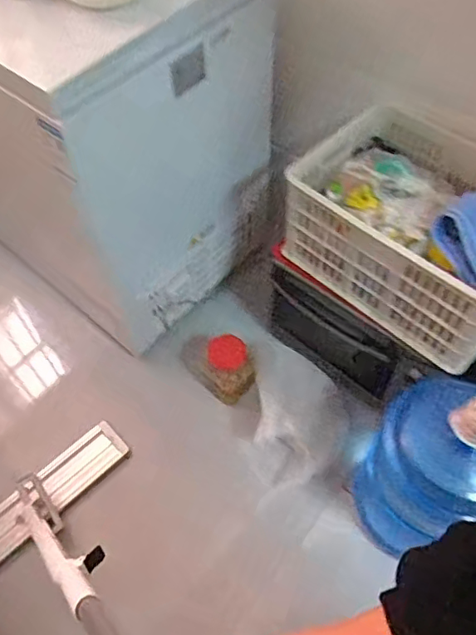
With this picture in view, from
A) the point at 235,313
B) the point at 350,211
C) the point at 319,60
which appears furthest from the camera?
the point at 235,313

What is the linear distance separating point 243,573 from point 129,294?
68.3 cm

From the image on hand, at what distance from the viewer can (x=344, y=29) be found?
0.996m

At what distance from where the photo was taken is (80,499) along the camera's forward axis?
1.225 meters

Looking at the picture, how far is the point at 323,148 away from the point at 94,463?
2.830 feet

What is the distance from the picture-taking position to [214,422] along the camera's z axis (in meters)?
1.336

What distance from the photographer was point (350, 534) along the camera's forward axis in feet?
3.950

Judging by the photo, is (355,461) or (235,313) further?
(235,313)

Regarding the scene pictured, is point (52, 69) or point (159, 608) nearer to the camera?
point (52, 69)

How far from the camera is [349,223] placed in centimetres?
99.7

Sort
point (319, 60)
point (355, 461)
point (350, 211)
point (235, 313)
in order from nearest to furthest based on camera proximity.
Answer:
point (350, 211) < point (319, 60) < point (355, 461) < point (235, 313)

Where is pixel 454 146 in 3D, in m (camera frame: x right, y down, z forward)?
(0.430, -0.340, 1.103)

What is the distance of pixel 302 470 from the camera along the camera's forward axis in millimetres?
1245

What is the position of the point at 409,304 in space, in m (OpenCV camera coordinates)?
(0.315, -0.024, 1.028)

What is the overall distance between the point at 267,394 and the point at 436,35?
77.6 cm

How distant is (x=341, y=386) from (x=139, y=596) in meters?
0.625

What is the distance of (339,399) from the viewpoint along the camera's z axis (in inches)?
50.04

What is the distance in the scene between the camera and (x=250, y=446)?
1.277 metres

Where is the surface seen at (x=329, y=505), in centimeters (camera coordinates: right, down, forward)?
(19.7, 40.7, 122.4)

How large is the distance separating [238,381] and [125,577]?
492mm

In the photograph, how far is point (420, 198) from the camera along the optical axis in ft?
3.277

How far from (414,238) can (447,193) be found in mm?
145

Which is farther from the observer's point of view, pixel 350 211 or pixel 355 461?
pixel 355 461
